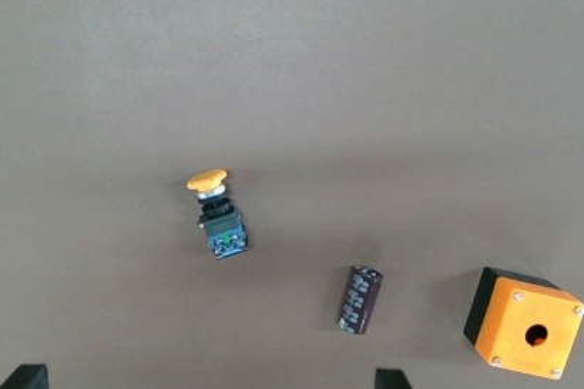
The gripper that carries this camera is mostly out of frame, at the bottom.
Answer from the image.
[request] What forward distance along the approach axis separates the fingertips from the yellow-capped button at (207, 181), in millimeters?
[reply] 352mm
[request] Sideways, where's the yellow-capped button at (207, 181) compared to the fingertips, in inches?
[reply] 1.1in to the left
